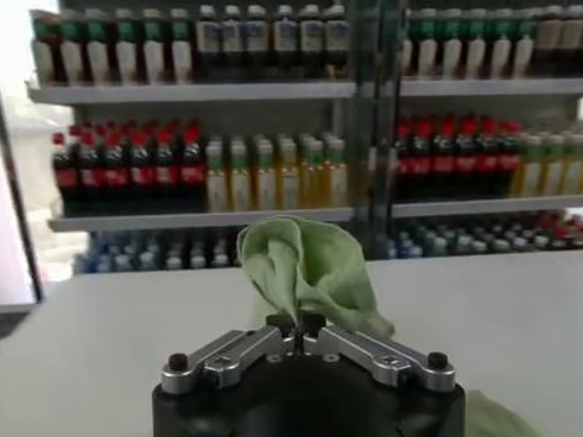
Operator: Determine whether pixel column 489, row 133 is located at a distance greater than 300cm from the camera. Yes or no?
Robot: no
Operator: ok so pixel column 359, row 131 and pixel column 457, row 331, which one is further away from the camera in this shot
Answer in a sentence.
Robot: Comparing pixel column 359, row 131 with pixel column 457, row 331, the object at greater depth is pixel column 359, row 131.
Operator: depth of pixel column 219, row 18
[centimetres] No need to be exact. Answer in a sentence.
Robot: Looking through the camera, pixel column 219, row 18 is about 107cm away.
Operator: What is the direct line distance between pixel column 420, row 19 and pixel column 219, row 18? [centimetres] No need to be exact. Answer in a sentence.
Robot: Measured in 3D, the distance from pixel column 420, row 19 to pixel column 219, row 18 is 57cm.
